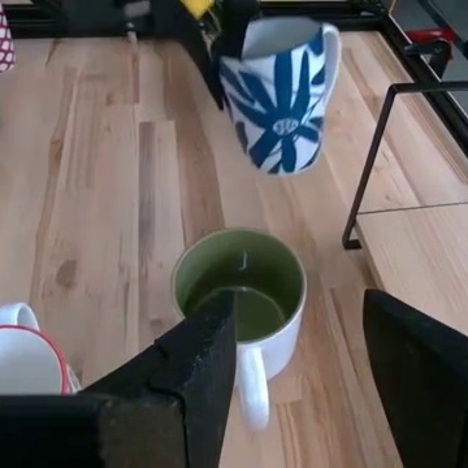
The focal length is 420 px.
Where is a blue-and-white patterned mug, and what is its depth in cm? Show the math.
Position in the image: (277, 83)
Edge pixels: (222, 81), (326, 104)
Apparent span = √((326 - 222)² + (104 - 81)²) = 107 px
True span ≈ 8.1 cm
Depth = focal length · true span / apparent span = 420 · 8.1 / 107 = 31.8 cm
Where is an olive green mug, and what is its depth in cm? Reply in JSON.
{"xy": [239, 261], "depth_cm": 34.9}
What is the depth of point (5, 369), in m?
0.264
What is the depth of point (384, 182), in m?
0.497
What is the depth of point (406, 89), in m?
0.297
